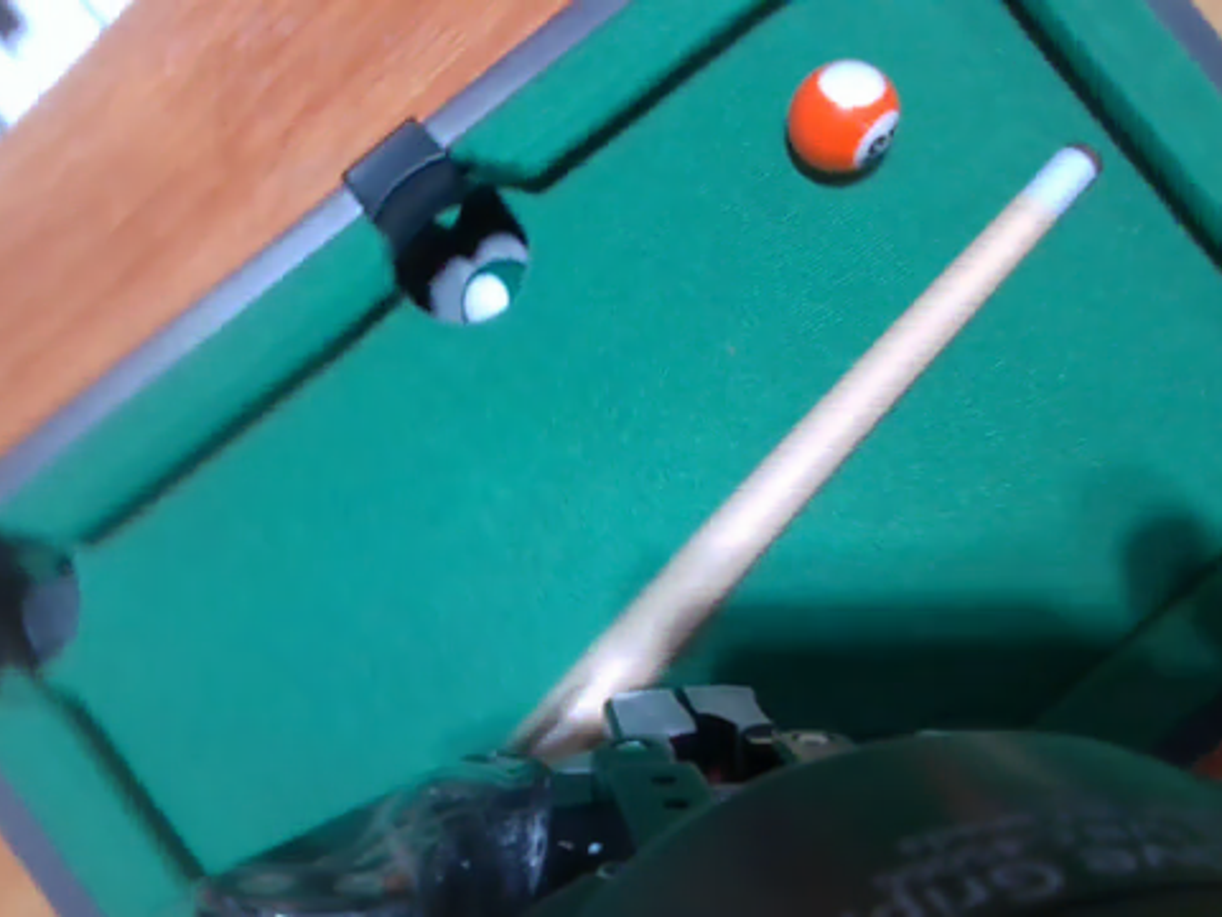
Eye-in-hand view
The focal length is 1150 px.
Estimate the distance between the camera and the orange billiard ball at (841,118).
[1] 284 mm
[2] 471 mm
1
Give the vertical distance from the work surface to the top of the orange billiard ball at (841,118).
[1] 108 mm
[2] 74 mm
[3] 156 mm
2
